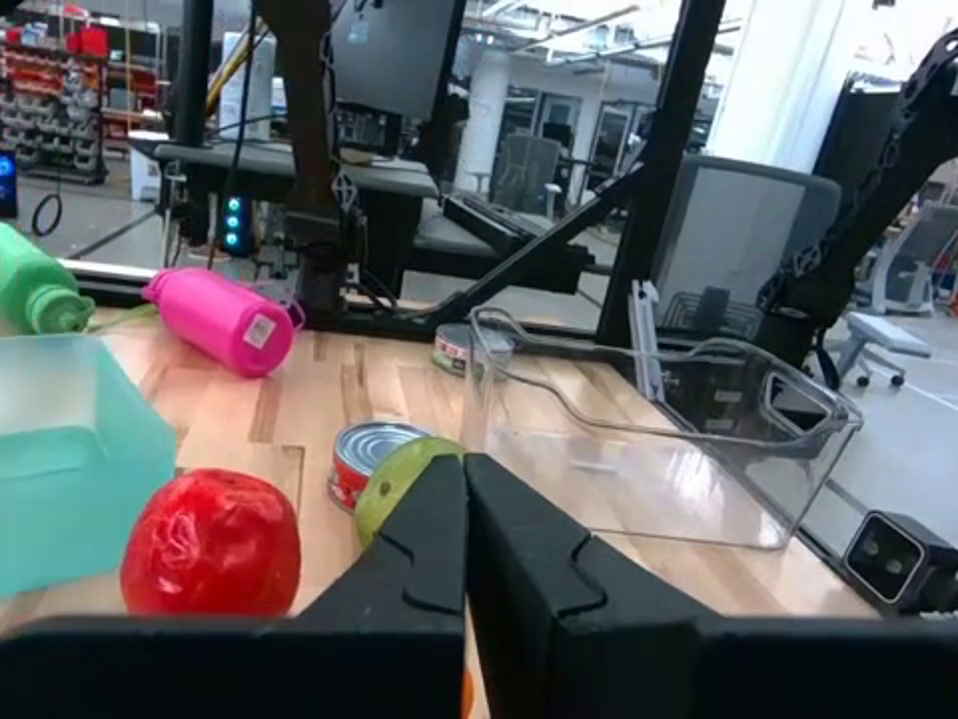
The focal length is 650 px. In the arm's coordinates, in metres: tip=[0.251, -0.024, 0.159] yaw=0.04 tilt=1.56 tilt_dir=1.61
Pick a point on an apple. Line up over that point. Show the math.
Apple: pixel (210, 562)
Going straight down, the gripper lands: below the picture
Offset right in the picture ≈ -0.074 m
Offset up in the picture ≈ 0.127 m
Picture right, in the arm's axes = (cos(yaw), sin(yaw)) = (cos(0.04), sin(0.04)) = (0.999, 0.040)
Picture up, in the arm's axes = (-sin(yaw), cos(yaw)) = (-0.040, 0.999)
Move = offset right · picture right + offset up · picture up = -0.074 · (0.999, 0.040) + 0.127 · (-0.040, 0.999) = (-0.079, 0.124) m
Target = tip + move = (0.251, -0.024) + (-0.079, 0.124) = (0.172, 0.100) m
Distance to move = √((-0.079)² + 0.124²) = 0.147 m
Lined up before moving (within 0.02 m)? 0.147 ≥ 0.02, so no
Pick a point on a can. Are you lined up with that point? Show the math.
Can: pixel (366, 442)
Going straight down, the gripper lands: below the picture
Offset right in the picture ≈ -0.017 m
Offset up in the picture ≈ 0.301 m
Picture right, in the arm's axes = (cos(yaw), sin(yaw)) = (cos(0.04), sin(0.04)) = (0.999, 0.040)
Picture up, in the arm's axes = (-sin(yaw), cos(yaw)) = (-0.040, 0.999)
Move = offset right · picture right + offset up · picture up = -0.017 · (0.999, 0.040) + 0.301 · (-0.040, 0.999) = (-0.029, 0.300) m
Target = tip + move = (0.251, -0.024) + (-0.029, 0.300) = (0.222, 0.276) m
Distance to move = √((-0.029)² + 0.300²) = 0.301 m
Lined up (within 0.02 m)? 0.301 ≥ 0.02, so no
